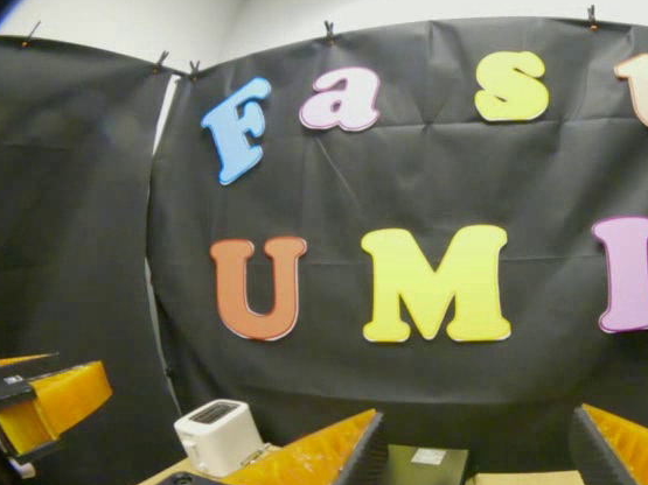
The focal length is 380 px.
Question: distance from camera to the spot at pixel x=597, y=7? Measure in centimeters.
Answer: 75.4 cm

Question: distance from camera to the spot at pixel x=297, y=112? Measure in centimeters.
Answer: 107.9 cm

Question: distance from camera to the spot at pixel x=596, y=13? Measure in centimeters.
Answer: 75.4 cm

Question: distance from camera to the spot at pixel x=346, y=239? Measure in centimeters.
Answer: 94.6 cm

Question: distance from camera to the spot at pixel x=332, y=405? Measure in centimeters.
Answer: 89.3 cm

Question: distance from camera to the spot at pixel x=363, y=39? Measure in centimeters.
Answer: 104.1 cm

